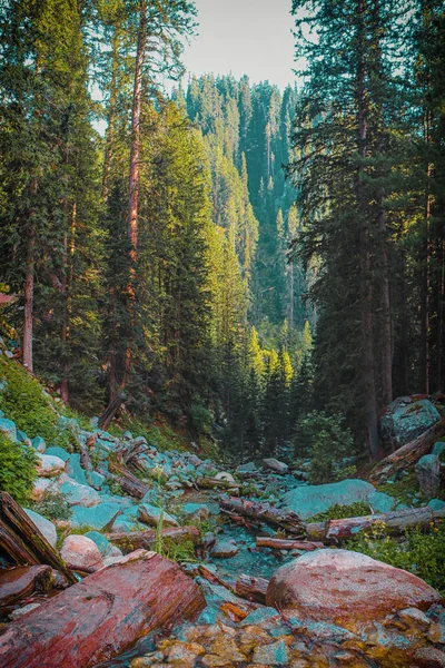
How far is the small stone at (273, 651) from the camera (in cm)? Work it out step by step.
Endpoints: (253, 653), (289, 653)
Physical size: about 27.3 cm
Size in pixels = 289 - 253 = 36 px
Focal length: about 410 px
Depth = focal length * physical size / size in pixels = 410 * 27.3 / 36 = 310.9 cm
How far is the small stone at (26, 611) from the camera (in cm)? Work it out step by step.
Endpoints: (9, 618), (40, 602)
Physical size: about 26.6 cm
Size in pixels = sqrt((40 - 9)^2 + (618 - 602)^2) = 35 px
Depth = focal length * physical size / size in pixels = 410 * 26.6 / 35 = 311.6 cm
